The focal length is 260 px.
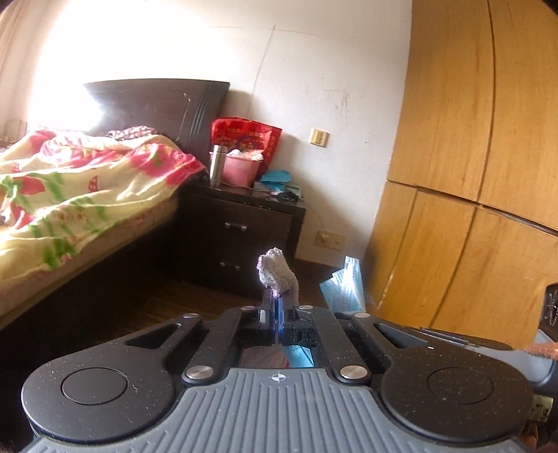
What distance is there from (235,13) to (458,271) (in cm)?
168.3

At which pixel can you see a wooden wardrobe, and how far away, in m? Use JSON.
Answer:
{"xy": [471, 157], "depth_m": 0.592}

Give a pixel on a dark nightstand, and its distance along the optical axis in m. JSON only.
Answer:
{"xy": [244, 227], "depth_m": 1.041}

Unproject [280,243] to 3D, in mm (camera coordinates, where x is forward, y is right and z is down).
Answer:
(1055, 3, 33)

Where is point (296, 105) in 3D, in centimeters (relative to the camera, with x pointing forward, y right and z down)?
(125.7, 9.0, -68.7)

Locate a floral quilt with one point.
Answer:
[70, 195]

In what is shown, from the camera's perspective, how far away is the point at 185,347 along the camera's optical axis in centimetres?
7.5

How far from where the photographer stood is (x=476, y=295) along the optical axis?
50.3 centimetres

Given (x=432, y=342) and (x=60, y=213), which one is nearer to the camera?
(x=432, y=342)

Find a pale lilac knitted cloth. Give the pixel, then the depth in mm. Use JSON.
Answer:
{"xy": [277, 274], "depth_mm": 121}

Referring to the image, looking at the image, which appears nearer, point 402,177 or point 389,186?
point 402,177

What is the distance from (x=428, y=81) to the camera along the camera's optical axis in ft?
2.847

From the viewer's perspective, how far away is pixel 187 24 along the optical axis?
113.4 cm

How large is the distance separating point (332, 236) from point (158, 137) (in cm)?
105.4

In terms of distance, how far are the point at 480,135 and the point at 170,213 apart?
1116 mm

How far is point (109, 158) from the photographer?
966 millimetres

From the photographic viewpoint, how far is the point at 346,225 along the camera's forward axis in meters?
1.409

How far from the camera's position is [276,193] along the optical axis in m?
1.159

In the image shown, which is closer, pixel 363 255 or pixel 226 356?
pixel 226 356

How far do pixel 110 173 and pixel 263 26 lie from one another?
45.04 inches

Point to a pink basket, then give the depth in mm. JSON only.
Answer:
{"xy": [241, 169], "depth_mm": 1154}

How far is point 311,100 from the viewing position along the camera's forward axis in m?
1.245
